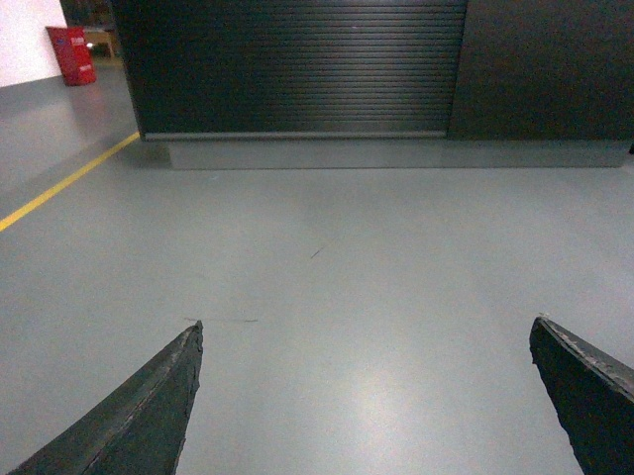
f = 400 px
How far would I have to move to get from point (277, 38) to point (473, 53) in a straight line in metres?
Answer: 0.72
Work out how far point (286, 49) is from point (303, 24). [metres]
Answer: 0.11
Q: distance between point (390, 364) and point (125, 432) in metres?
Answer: 0.80
